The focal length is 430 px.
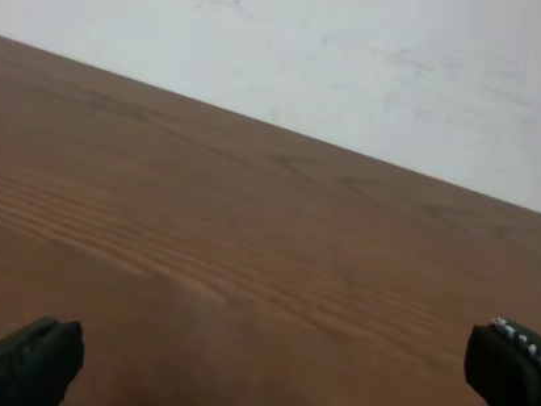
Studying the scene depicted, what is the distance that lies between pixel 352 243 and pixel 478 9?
33.4 cm

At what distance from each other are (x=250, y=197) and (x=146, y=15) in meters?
0.321

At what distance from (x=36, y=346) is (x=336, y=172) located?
1.607 ft

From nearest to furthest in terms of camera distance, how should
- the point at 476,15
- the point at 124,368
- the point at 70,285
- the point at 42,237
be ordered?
the point at 124,368, the point at 70,285, the point at 42,237, the point at 476,15

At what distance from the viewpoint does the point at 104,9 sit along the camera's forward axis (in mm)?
587

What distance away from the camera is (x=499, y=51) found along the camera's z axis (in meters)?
0.526

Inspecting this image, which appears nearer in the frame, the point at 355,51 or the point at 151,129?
the point at 151,129

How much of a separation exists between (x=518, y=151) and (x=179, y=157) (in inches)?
18.08

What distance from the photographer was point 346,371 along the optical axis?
30.1 cm

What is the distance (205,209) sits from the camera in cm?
41.2

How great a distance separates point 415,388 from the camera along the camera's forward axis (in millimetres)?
305

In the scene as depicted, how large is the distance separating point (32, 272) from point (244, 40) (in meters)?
0.406

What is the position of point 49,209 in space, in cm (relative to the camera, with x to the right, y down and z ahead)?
(-18.3, 0.5, 35.5)

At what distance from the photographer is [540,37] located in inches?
20.12

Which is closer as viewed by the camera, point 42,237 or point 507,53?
point 42,237

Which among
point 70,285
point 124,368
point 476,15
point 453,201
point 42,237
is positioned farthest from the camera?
point 453,201

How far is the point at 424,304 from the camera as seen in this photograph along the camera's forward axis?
38.4cm

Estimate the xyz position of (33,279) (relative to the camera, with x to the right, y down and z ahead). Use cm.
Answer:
(-16.2, 5.2, 29.4)

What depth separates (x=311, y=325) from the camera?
0.328 metres

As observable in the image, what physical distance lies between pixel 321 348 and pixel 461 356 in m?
0.122

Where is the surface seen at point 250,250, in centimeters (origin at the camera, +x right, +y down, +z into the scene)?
(-1.8, 4.2, 38.1)

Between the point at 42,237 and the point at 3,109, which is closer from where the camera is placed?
the point at 42,237

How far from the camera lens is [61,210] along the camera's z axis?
14.12 inches
